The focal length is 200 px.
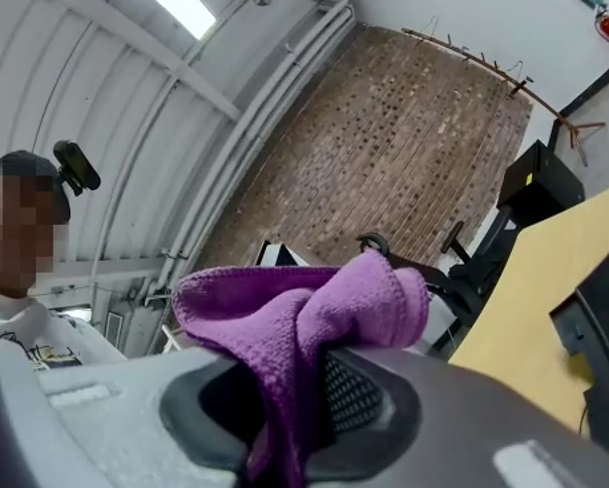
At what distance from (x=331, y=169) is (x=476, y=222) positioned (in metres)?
1.315

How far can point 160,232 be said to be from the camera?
192.4cm

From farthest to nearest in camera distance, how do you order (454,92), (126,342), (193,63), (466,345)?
(126,342) → (454,92) → (193,63) → (466,345)

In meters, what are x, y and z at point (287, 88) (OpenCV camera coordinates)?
(-0.146, -1.509, 1.651)

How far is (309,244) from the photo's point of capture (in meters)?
1.789

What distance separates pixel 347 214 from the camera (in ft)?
5.552

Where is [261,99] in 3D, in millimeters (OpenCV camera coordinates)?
(-366, -1268, 1501)

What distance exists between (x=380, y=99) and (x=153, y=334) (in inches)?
152.08

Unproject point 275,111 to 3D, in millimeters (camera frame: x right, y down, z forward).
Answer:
(-273, -1321, 1762)

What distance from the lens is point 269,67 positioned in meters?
1.599

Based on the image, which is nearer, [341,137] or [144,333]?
[341,137]

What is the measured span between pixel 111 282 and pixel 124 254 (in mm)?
345

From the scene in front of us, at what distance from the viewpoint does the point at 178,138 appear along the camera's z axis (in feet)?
4.947

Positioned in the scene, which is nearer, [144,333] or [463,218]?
[463,218]

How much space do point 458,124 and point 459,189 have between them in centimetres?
60.0

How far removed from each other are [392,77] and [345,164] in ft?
3.383

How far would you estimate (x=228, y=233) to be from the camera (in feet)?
6.714

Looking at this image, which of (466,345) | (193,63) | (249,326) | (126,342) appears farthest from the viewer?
(126,342)

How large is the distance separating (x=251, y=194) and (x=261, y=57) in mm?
1424

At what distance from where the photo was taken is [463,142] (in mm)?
1376

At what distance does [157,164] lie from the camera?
148.2cm

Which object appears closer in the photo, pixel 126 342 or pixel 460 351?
pixel 460 351

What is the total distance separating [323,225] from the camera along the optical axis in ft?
5.747
